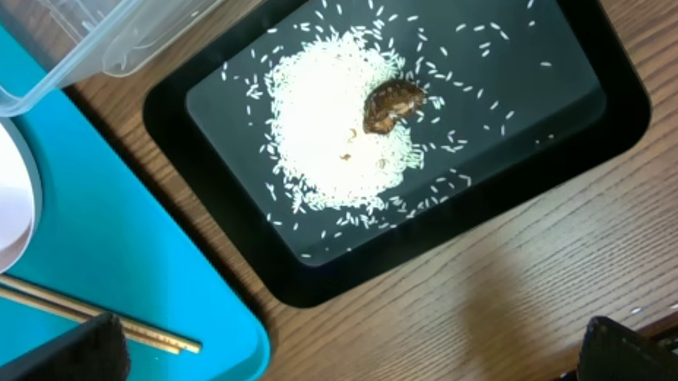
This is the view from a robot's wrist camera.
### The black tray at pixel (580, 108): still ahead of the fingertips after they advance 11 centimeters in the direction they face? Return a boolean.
True

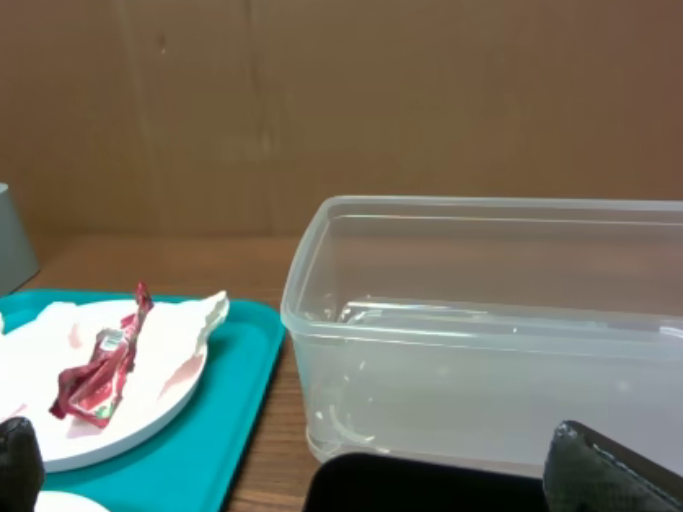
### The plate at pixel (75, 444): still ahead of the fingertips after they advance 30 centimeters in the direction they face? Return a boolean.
False

